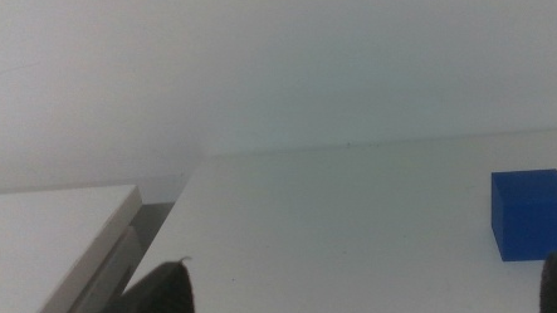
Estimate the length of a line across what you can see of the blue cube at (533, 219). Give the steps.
True span ≈ 6.6 cm
Edge pixels: (533, 171), (533, 259)
Span in pixels = 259 - 171 = 88 px
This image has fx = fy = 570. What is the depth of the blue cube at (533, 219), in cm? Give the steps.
Distance = focal length · true span / span in pixels = 570 · 6.6 / 88 = 42.8 cm
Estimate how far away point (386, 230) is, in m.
0.48
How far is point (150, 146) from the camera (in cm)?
65.3
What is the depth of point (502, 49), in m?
0.59
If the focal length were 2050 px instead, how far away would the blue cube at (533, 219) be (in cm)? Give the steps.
Distance = focal length · true span / span in pixels = 2050 · 6.6 / 88 = 153.8 cm
